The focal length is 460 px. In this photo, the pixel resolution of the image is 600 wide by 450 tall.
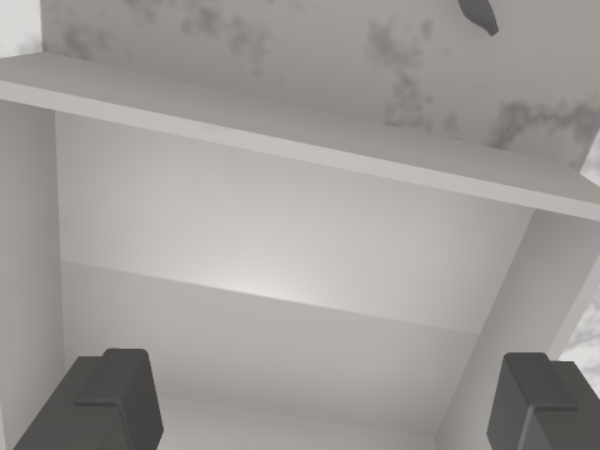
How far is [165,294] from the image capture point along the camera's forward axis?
7.22 inches

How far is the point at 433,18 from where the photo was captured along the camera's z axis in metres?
0.14

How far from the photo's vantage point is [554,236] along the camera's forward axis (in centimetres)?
14.5

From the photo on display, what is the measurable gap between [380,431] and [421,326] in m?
0.06

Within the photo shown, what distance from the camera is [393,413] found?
0.672ft

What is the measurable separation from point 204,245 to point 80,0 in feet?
0.28

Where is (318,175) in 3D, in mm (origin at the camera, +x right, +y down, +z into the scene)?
(6, -17, 159)

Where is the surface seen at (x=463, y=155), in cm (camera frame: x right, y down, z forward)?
(4.9, -2.1, 13.5)

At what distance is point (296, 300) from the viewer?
182 mm

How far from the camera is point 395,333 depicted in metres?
0.19

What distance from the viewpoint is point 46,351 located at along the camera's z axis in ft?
0.60

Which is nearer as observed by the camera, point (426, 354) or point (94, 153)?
point (94, 153)

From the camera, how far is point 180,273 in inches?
7.05

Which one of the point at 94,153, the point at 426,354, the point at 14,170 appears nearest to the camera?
the point at 14,170

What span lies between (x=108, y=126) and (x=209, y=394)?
0.12 meters

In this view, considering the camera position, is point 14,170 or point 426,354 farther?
point 426,354

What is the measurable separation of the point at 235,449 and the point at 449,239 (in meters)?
0.12
